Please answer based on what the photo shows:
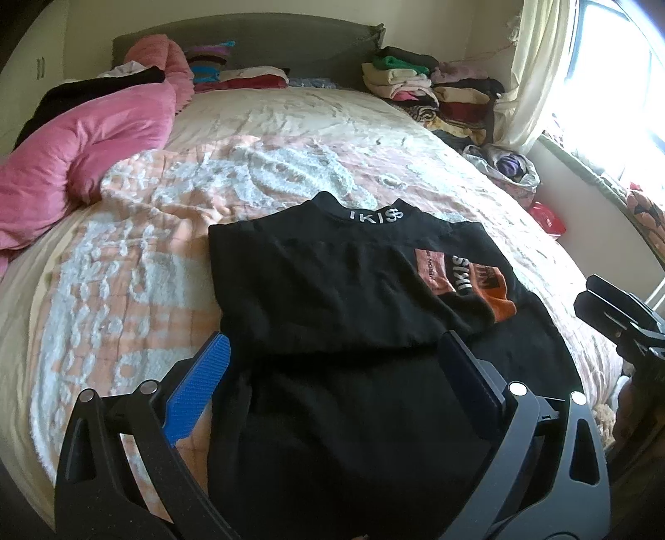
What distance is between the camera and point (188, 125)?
0.645 m

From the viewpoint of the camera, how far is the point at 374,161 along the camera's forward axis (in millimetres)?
546

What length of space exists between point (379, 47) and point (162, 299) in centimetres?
218.1

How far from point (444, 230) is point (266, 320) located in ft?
0.977

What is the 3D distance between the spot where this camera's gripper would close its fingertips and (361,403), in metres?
0.080

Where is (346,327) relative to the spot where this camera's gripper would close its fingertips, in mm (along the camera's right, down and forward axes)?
(11, 15, 69)

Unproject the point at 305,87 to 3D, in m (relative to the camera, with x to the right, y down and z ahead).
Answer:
(-0.170, -1.156, 1.376)

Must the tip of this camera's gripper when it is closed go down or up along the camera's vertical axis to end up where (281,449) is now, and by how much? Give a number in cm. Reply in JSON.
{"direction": "down", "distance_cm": 8.6}

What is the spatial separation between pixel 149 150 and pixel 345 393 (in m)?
0.540

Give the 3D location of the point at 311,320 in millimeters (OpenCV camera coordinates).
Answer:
(-16, 44, 201)

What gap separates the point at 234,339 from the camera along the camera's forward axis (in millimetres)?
182

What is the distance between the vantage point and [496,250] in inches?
13.00

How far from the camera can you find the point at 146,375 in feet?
0.518

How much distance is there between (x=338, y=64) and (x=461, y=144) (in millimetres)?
1070

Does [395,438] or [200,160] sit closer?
[395,438]

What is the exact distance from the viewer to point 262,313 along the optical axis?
199 millimetres

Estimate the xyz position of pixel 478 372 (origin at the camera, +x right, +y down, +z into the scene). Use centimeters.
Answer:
(5.1, 3.7, 7.3)

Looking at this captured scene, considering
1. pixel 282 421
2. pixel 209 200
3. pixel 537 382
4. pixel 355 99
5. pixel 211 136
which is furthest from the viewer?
pixel 355 99

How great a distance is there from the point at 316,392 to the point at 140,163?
0.495 m

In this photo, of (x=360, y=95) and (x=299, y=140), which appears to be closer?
(x=299, y=140)

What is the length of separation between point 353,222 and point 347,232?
2.2 cm

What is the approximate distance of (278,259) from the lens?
24.4 cm

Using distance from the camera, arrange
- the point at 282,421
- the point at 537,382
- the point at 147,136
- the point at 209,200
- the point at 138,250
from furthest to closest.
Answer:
the point at 147,136, the point at 209,200, the point at 138,250, the point at 537,382, the point at 282,421

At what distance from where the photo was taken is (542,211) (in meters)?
1.216

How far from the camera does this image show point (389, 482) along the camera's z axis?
12.5 cm

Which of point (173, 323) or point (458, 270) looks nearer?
point (173, 323)

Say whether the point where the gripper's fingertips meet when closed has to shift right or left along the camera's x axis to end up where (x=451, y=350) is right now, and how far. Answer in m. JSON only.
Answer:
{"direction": "right", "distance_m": 0.049}
